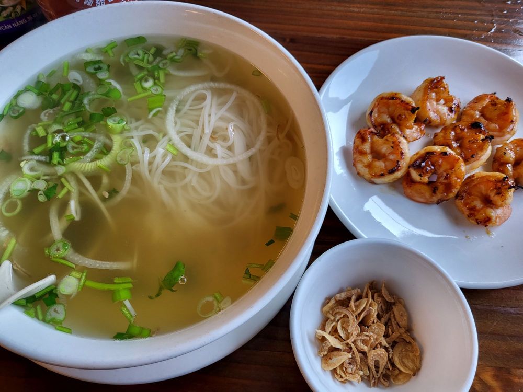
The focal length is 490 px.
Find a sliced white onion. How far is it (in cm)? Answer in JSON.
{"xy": [295, 172], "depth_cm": 30.3}
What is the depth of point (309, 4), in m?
0.397
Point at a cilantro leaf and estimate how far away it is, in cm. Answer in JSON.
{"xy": [170, 279], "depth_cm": 27.8}
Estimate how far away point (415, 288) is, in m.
0.281
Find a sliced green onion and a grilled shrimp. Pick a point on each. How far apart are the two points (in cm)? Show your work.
Sliced green onion: pixel (107, 285), depth ~ 27.5 cm
Grilled shrimp: pixel (433, 175), depth ~ 32.6 cm
Offset across the image ~ 21.0 cm
Depth offset = 32.6 - 27.5 = 5.1 cm
Straight-line distance = sqrt(offset across the image**2 + depth offset**2) = sqrt(21.0**2 + 5.1**2) = 21.6 cm
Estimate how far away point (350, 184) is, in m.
0.331
